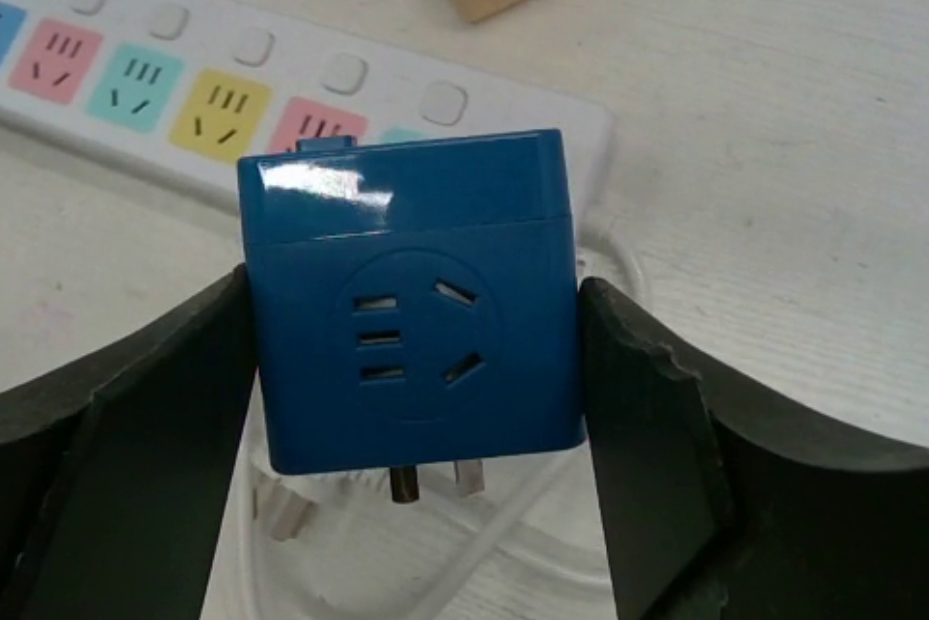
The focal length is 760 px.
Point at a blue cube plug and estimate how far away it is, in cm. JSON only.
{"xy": [410, 267], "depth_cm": 13.3}
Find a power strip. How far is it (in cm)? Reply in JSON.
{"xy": [157, 78], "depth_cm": 30.6}
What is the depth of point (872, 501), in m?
0.048
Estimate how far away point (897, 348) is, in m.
0.259
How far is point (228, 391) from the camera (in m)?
0.127
